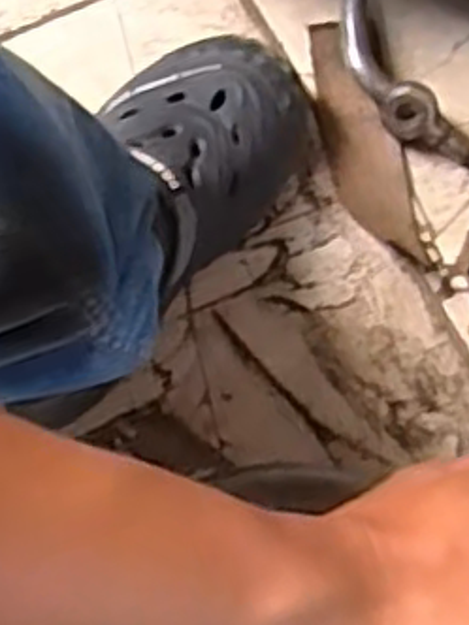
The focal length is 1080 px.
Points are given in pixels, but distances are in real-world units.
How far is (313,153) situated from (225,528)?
17.65 inches

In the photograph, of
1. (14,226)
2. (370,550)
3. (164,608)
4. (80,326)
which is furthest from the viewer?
(80,326)

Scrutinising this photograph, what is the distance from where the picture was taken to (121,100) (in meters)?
0.638

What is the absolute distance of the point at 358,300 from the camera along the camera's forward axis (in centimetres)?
66.3

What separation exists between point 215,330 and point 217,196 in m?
0.087

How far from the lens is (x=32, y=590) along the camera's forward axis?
0.238 metres

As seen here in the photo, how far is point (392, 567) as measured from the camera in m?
0.283

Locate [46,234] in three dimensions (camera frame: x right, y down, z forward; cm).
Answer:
(-7.6, -3.2, 43.4)

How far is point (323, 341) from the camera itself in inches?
25.86

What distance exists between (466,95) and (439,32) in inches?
1.84

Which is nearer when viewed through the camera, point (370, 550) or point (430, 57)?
point (370, 550)

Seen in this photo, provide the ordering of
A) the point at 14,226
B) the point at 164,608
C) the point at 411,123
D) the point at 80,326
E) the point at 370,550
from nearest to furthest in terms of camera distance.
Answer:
the point at 164,608 < the point at 370,550 < the point at 14,226 < the point at 80,326 < the point at 411,123

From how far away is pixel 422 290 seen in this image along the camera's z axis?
666 mm

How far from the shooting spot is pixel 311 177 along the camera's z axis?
67.8 cm

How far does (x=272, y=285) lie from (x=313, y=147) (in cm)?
9.5

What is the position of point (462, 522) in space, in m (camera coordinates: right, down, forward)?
(0.059, 0.053, 0.292)

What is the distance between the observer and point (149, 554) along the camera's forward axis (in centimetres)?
25.3

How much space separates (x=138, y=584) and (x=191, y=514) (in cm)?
2.0

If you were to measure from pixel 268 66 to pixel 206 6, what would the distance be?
0.322 feet

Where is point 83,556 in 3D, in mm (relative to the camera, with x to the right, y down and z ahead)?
(-33, 53, 244)

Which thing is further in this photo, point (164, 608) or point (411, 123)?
point (411, 123)

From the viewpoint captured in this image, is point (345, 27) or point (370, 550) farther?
point (345, 27)

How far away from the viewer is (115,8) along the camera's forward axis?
0.696m
